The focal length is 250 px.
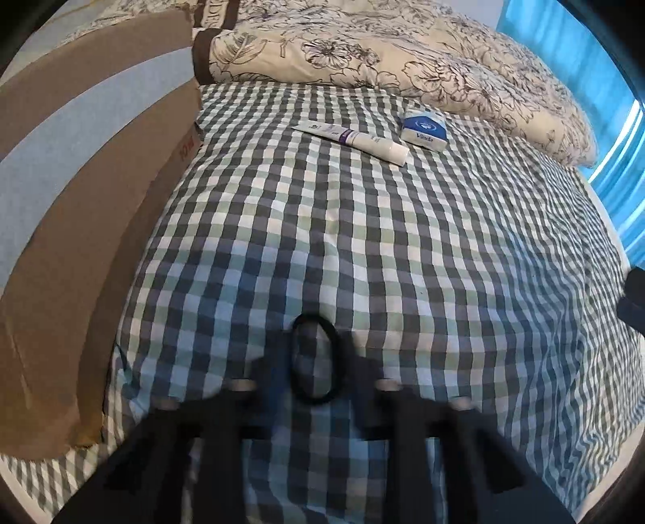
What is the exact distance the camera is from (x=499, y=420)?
0.098 m

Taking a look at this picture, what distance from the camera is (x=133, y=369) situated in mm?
101

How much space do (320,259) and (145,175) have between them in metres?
0.119

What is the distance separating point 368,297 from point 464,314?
0.208ft

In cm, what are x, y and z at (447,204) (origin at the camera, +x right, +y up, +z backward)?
(11.3, 6.0, -18.0)

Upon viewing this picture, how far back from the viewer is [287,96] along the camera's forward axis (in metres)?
0.261

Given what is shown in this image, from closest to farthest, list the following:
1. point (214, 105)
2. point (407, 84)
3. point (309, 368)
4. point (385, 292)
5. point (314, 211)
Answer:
point (309, 368) < point (385, 292) < point (314, 211) < point (214, 105) < point (407, 84)

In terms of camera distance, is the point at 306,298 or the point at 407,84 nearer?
the point at 306,298

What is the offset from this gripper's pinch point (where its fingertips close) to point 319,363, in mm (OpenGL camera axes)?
(3, -7, 15)

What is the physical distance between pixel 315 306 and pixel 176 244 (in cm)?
9.8

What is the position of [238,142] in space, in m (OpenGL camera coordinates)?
(-0.070, 0.125, -0.202)

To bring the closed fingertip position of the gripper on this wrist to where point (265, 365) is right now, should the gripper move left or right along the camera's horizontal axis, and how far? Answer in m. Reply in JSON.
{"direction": "left", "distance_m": 0.018}

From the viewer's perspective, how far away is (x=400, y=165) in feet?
0.664

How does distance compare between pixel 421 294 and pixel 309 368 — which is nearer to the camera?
pixel 309 368

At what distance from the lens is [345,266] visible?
14.3 centimetres

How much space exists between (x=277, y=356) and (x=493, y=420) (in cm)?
13.1

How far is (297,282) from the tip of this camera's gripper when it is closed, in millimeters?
33

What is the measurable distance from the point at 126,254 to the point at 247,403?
0.350 ft

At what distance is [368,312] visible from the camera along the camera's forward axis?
12.9 cm

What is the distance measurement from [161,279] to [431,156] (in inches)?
10.45

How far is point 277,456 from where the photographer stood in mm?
91

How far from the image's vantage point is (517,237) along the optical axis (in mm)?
175

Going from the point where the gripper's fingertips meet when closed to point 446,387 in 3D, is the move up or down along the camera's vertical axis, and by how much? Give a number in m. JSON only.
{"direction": "down", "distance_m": 0.025}

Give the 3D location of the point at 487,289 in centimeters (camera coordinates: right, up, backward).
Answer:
(12.0, -0.9, -14.0)

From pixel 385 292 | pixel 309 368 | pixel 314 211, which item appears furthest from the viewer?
pixel 314 211

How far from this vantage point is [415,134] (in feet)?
0.726

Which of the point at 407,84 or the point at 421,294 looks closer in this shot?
the point at 421,294
